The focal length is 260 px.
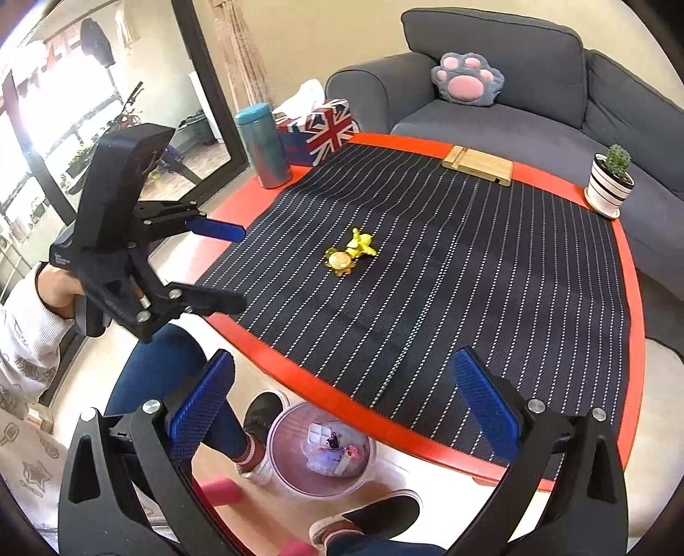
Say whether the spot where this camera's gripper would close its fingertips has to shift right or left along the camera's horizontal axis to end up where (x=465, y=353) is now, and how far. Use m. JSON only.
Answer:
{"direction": "right", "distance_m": 0.051}

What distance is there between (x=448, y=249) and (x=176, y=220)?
0.296 meters

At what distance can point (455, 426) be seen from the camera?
18.6 centimetres

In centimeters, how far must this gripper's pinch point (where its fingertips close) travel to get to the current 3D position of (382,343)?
13.0

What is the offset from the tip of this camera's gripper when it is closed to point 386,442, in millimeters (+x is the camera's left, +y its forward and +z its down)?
(-38, 64, 106)

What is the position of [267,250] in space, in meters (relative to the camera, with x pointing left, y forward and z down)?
(0.105, 0.362, -0.038)

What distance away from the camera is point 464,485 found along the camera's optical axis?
45.1 centimetres

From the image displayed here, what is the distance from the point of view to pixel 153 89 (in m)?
1.650

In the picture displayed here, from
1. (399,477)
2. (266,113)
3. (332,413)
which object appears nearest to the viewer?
(332,413)

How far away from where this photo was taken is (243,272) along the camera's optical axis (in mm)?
345

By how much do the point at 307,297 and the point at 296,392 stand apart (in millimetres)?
109

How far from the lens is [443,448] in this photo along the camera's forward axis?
177 millimetres

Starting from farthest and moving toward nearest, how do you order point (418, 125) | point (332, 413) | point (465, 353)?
point (418, 125)
point (332, 413)
point (465, 353)

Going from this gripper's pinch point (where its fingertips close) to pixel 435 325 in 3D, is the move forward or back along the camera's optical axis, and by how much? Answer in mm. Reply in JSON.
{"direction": "forward", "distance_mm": 121}

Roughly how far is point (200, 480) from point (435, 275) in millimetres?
861

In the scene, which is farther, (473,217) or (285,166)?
(285,166)

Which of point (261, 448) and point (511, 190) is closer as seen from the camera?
point (511, 190)

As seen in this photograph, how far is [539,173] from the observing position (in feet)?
1.238

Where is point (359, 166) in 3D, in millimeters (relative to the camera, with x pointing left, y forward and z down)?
(-34, 458, -206)

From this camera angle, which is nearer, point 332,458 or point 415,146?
point 415,146

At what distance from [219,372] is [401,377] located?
0.178 meters

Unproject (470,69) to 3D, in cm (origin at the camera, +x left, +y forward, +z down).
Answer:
(-46.9, 64.5, -75.1)

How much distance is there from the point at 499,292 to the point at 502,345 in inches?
2.53

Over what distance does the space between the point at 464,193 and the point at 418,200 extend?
78 millimetres

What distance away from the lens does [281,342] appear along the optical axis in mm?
269

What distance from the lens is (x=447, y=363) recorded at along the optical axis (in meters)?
0.224

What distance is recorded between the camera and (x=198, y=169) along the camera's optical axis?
1.869 meters
